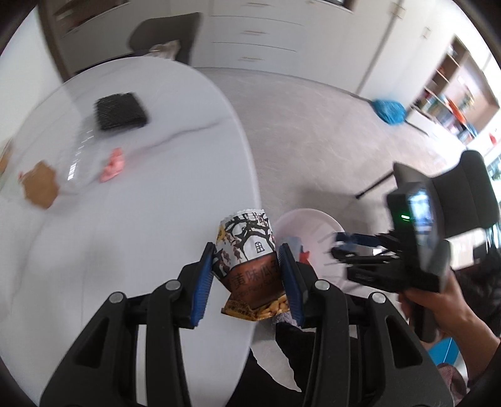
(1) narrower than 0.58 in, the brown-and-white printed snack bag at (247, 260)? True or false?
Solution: False.
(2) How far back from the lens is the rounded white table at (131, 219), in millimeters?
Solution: 232 mm from the camera.
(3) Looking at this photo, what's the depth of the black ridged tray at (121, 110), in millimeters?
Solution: Its depth is about 271 mm.
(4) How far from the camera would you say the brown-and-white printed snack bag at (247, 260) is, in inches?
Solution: Close to 3.9 in.
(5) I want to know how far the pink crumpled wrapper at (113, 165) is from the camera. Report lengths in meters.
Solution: 0.245 m or so.
